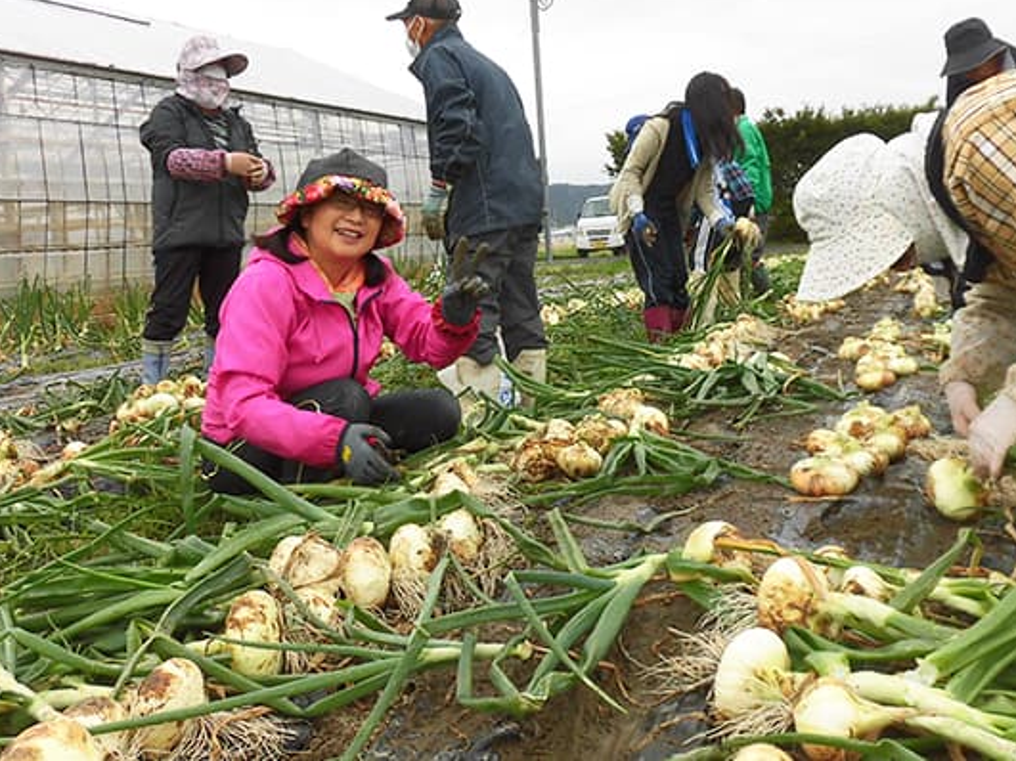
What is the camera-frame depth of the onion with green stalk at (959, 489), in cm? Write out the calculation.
Edge pixels: (955, 457), (955, 521)
Real size across the view: about 11.9 cm
Apparent size = 521 - 457 = 64 px
Focal length: about 930 px
Depth = focal length * real size / apparent size = 930 * 11.9 / 64 = 172.9 cm
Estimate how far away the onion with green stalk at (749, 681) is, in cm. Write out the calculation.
Edge pixels: (750, 627), (750, 717)
Real size across the view: about 10.9 cm
Apparent size = 717 - 627 = 90 px
Depth = focal length * real size / apparent size = 930 * 10.9 / 90 = 112.6 cm
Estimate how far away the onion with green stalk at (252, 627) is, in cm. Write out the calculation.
Edge pixels: (254, 589), (254, 677)
Real size across the view: about 12.7 cm
Apparent size = 677 - 589 = 88 px
Depth = focal length * real size / apparent size = 930 * 12.7 / 88 = 134.2 cm
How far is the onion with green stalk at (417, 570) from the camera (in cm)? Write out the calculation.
Edge pixels: (410, 523), (416, 616)
Real size across the view: about 16.0 cm
Apparent size = sqrt((416 - 410)^2 + (616 - 523)^2) = 93 px
Depth = focal length * real size / apparent size = 930 * 16.0 / 93 = 160.0 cm
